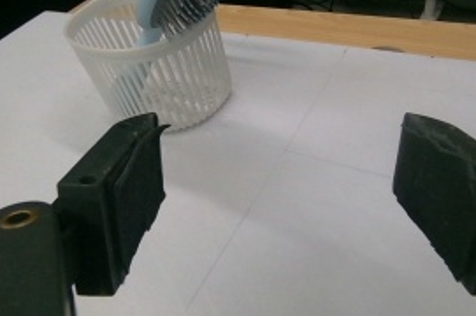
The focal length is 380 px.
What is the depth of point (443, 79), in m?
0.325
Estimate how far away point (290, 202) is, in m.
0.264
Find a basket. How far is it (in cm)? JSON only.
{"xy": [165, 78], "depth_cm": 29.5}
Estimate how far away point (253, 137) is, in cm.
31.7
